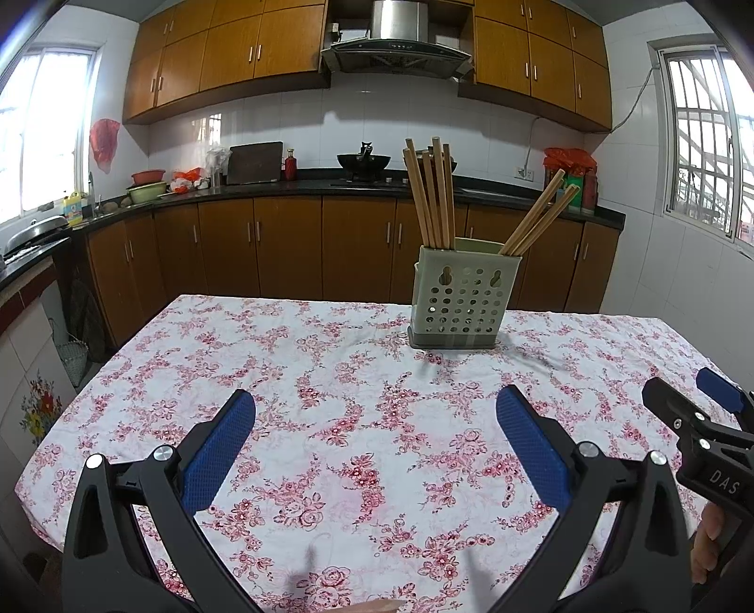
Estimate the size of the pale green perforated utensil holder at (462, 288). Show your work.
Physical size: about 15.2 cm
Opposite edges: (459, 348), (470, 239)
Size in pixels = sqrt((470 - 459)^2 + (348 - 239)^2) = 110 px
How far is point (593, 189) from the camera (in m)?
1.539
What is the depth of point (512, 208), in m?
1.377
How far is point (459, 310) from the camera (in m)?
0.369
